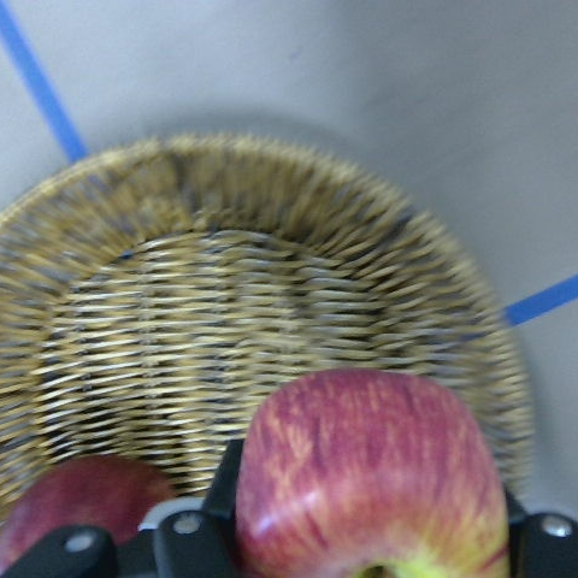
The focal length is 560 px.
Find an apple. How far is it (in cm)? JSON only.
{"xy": [370, 478], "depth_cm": 10.3}
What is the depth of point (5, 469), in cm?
27.2
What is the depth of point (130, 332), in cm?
27.2
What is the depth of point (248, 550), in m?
0.106
